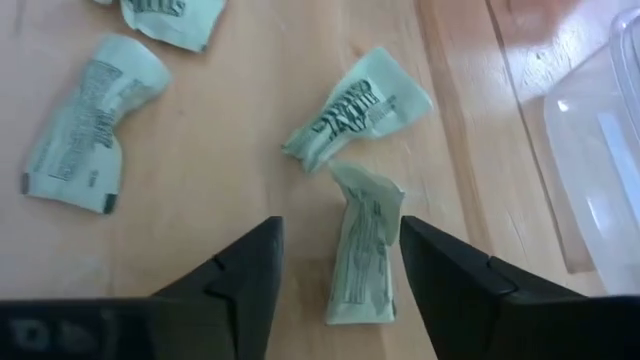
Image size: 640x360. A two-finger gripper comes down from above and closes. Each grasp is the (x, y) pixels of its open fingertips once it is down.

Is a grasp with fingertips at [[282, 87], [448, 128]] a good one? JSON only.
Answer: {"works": true}

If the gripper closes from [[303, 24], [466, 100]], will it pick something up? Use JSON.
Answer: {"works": false, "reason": "slips"}

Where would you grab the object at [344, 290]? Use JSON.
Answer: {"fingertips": [[263, 88], [458, 147]]}

